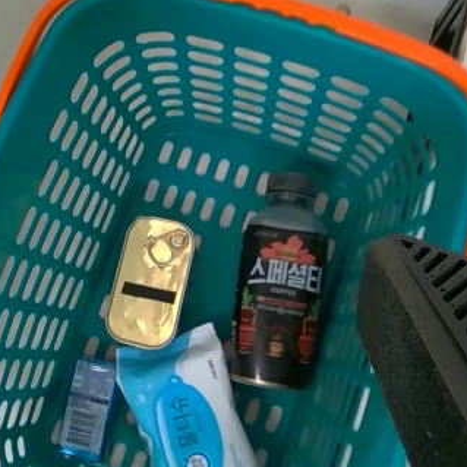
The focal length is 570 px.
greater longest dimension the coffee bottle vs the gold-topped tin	the coffee bottle
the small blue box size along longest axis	74 millimeters
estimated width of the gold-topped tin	57 millimeters
